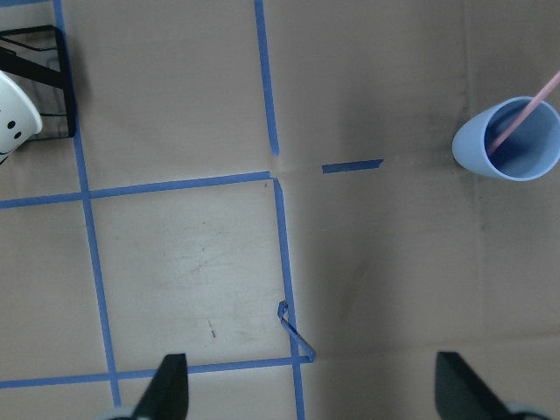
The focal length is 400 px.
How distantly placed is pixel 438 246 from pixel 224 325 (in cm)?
28.4

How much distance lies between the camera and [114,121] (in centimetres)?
49.0

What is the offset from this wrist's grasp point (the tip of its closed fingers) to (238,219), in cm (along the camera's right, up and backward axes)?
(-6.8, 4.6, -33.8)

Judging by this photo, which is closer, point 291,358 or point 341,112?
point 341,112

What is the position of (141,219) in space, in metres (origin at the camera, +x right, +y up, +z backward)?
(-0.177, -0.012, -0.502)

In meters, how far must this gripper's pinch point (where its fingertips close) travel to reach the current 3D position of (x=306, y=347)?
0.368

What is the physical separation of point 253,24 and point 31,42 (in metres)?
0.266

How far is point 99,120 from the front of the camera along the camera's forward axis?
0.491 meters

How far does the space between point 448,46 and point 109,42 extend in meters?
0.398

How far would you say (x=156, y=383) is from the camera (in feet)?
0.398

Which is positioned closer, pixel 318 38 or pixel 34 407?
pixel 318 38

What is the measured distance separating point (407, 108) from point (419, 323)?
0.866ft

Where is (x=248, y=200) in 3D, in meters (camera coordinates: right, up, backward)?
(-0.043, 0.011, -0.496)

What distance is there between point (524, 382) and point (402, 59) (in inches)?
16.98

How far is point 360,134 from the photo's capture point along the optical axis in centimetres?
48.3

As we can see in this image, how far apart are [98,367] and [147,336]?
0.079 meters

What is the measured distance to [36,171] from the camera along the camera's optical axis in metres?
0.499

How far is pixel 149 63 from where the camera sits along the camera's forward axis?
1.580 feet

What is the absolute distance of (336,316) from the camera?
509mm

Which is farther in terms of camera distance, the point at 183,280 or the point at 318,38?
the point at 183,280

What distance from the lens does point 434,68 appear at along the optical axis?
0.473 m

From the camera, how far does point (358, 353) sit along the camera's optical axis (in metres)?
0.513

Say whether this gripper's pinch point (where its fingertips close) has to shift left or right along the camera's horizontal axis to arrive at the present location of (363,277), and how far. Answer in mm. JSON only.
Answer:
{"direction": "right", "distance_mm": 87}

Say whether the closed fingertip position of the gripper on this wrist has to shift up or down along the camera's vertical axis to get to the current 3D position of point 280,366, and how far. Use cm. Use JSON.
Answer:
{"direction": "down", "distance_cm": 14.2}

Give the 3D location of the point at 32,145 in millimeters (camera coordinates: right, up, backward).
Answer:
(-308, 78, -496)
